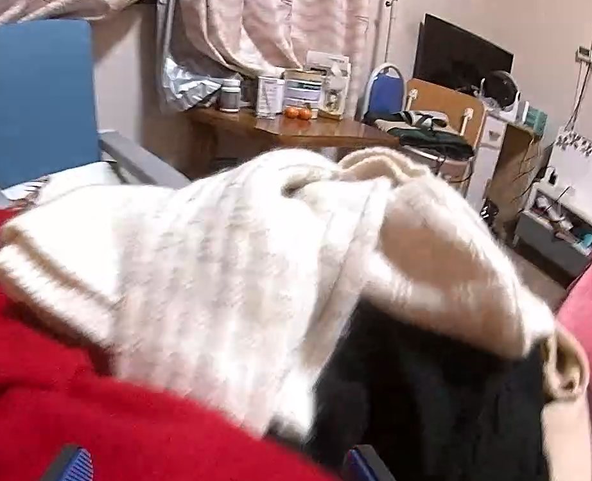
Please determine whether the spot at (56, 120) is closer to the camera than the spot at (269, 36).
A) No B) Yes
B
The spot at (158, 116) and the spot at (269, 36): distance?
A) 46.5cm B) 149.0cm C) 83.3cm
A
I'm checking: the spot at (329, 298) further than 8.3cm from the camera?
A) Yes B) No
A
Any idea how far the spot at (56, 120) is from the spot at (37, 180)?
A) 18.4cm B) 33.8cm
A
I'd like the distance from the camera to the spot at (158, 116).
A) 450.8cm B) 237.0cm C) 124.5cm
C
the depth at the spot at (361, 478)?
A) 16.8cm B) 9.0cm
B
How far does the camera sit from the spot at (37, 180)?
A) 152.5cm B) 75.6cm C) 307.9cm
B
